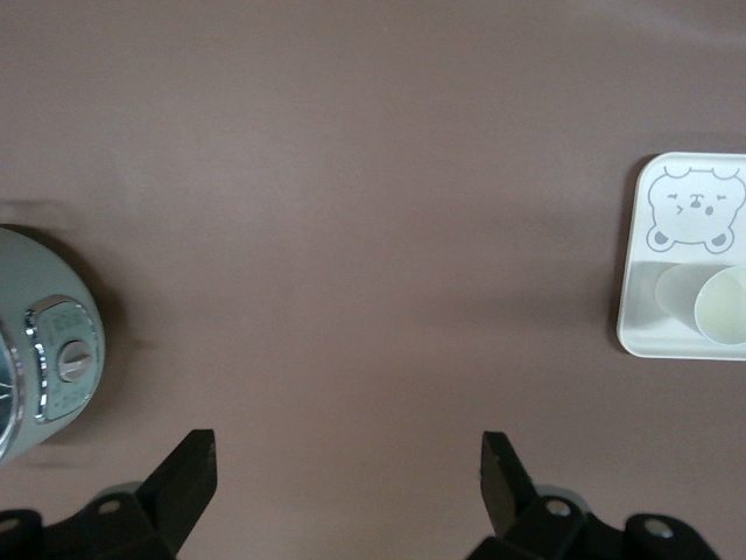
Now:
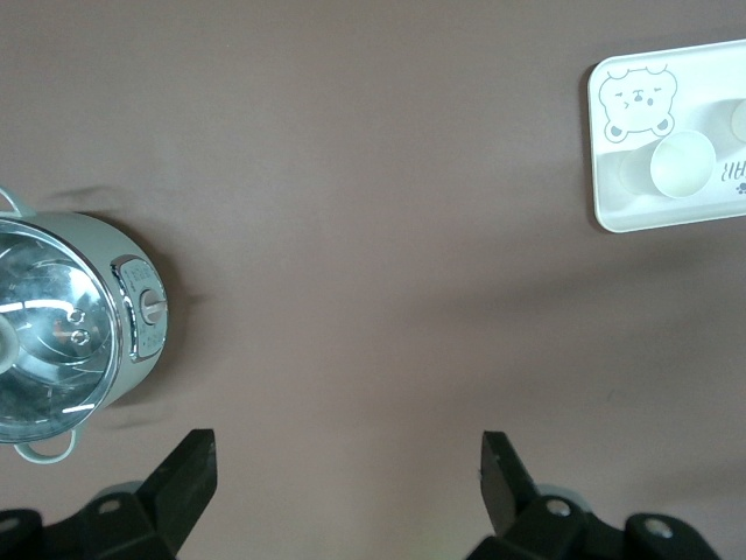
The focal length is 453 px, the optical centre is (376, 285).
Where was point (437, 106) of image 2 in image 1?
[452, 174]
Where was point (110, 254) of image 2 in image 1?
[32, 296]
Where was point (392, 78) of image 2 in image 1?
[404, 132]
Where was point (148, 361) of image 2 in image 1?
[64, 418]
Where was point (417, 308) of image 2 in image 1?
[390, 398]
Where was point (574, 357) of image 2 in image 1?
[560, 482]
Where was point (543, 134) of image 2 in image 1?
[573, 227]
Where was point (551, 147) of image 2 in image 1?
[580, 244]
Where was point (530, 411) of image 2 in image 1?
hidden
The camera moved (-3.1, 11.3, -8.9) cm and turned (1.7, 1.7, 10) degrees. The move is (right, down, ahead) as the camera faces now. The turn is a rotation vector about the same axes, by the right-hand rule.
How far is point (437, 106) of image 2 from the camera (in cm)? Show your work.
Same point in image 1: (452, 174)
Lens distortion: small
Without the rotation = (452, 174) rotated by (-1.7, -1.7, -10) degrees = (419, 178)
Parallax in y = 178 − 106 = 72 px
Pixels from centre = 178 − 285 = -107 px
Depth = (focal length × move down − pixels from centre × move ahead) ÷ parallax = (453 × 11.3 − (-107) × (-8.9)) ÷ 72 = (5118.9 − 952.3) ÷ 72 = 4166.6 ÷ 72 = 57.9 cm
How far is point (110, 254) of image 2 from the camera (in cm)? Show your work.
Same point in image 1: (32, 296)
Lens distortion: small
Without the rotation = (32, 296) rotated by (-1.7, -1.7, -10) degrees = (18, 372)
Parallax in y = 372 − 254 = 118 px
Pixels from centre = 372 − 285 = 87 px
Depth = (focal length × move down − pixels from centre × move ahead) ÷ parallax = (453 × 11.3 − 87 × (-8.9)) ÷ 118 = (5118.9 − (-774.3)) ÷ 118 = 5893.2 ÷ 118 = 49.9 cm
